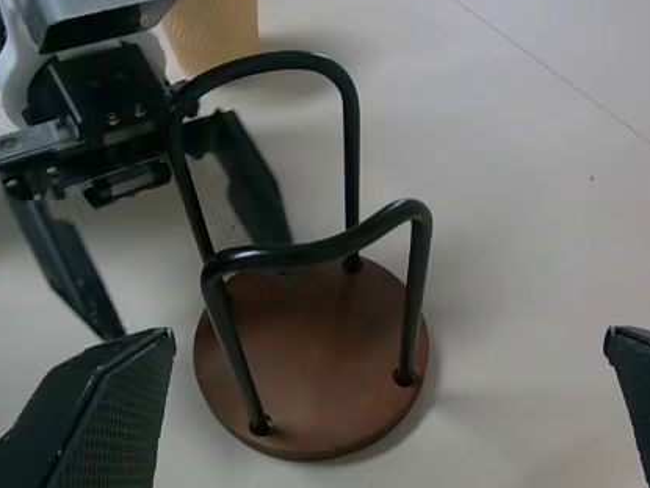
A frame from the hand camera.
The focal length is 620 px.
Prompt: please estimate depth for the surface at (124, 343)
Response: Roughly 9.0cm.

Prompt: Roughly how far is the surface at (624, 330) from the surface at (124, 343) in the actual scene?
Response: Looks like 7.8cm.

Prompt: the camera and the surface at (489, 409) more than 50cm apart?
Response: no

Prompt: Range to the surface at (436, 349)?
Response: Close to 27.2cm.

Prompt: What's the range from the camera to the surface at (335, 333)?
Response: The depth is 27.3cm.

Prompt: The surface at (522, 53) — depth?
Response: The surface at (522, 53) sits about 40.0cm away.

